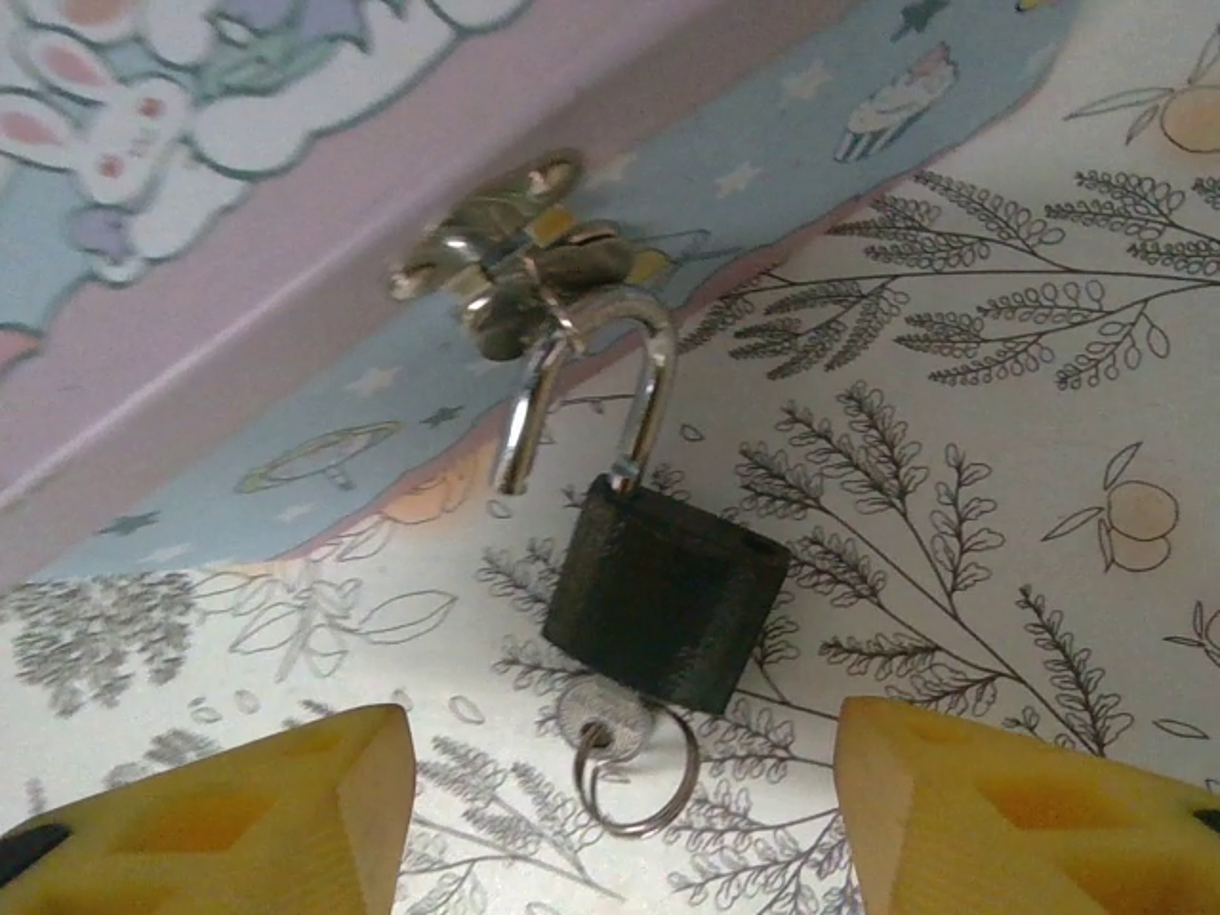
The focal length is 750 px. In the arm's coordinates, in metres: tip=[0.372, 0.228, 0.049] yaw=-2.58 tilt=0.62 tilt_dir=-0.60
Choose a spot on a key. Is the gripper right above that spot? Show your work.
Key: at (607, 721)
Going straight down, the gripper lands at: (657, 710)
Error right in the picture ≈ -0.013 m
Error up in the picture ≈ -0.005 m
Picture right, in the arm's axes = (cos(yaw), sin(yaw)) = (cos(-2.58), sin(-2.58)) = (-0.846, -0.533)
Picture up, in the arm's axes = (-sin(yaw), cos(yaw)) = (0.533, -0.846)
Move = error right × picture right + error up × picture up = -0.013 × (-0.846, -0.533) + (-0.005) × (0.533, -0.846) = (0.008, 0.011) m
Goal = tip + move = (0.372, 0.228) + (0.008, 0.011) = (0.380, 0.239) m
Distance to move = √(0.008² + 0.011²) = 0.014 m
Lined up (within 0.02 m)? 0.014 < 0.02, so yes
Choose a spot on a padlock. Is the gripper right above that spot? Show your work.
Padlock: at (666, 593)
Going straight down, the gripper lands at: (657, 710)
Error right in the picture ≈ 0.003 m
Error up in the picture ≈ 0.018 m
Picture right, in the arm's axes = (cos(yaw), sin(yaw)) = (cos(-2.58), sin(-2.58)) = (-0.846, -0.533)
Picture up, in the arm's axes = (-sin(yaw), cos(yaw)) = (0.533, -0.846)
Move = error right × picture right + error up × picture up = 0.003 × (-0.846, -0.533) + 0.018 × (0.533, -0.846) = (0.007, -0.017) m
Goal = tip + move = (0.372, 0.228) + (0.007, -0.017) = (0.379, 0.211) m
Distance to move = √(0.007² + (-0.017)²) = 0.018 m
Lined up (within 0.02 m)? 0.018 < 0.02, so yes
